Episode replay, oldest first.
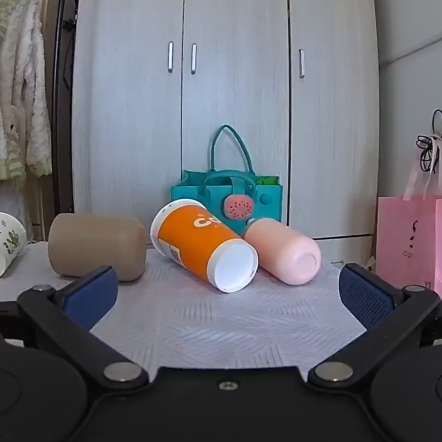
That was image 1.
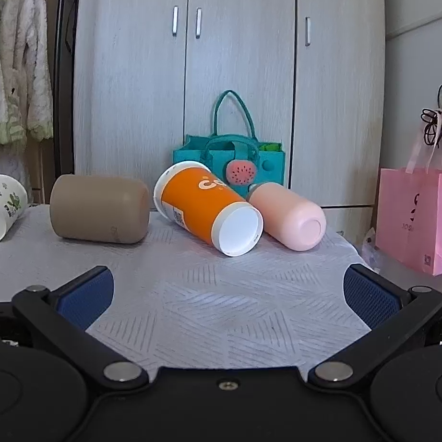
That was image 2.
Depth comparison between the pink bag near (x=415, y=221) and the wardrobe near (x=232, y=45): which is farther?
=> the wardrobe
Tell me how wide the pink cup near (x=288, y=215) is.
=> 58 mm
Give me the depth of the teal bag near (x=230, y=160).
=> 920 mm
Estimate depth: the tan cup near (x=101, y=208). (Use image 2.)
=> 370 mm
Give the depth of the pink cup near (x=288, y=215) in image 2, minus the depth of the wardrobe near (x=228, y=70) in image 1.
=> -697 mm
